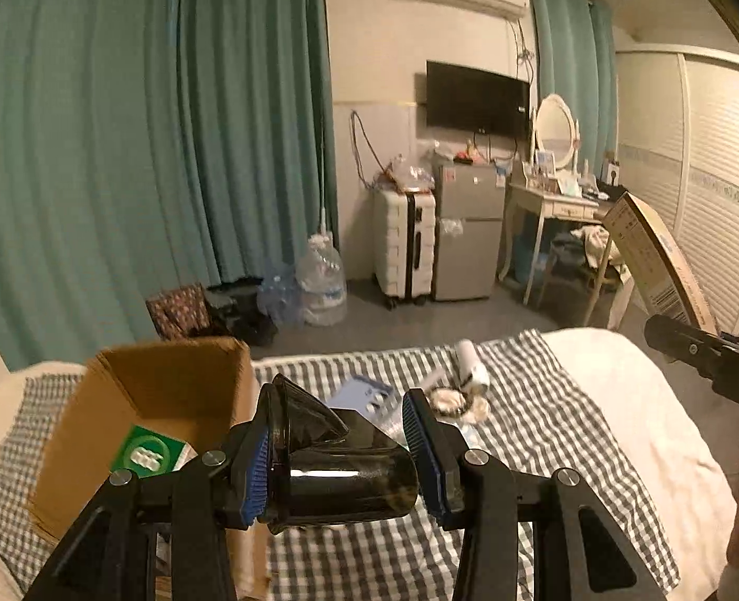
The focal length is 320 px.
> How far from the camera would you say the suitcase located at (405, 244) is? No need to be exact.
63 inches
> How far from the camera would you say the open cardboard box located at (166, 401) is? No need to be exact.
14 inches
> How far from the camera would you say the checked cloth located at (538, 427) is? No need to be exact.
15 inches
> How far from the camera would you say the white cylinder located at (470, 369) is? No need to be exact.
18 inches
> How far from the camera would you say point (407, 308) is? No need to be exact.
70 inches
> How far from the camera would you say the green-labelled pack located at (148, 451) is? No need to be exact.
10 inches
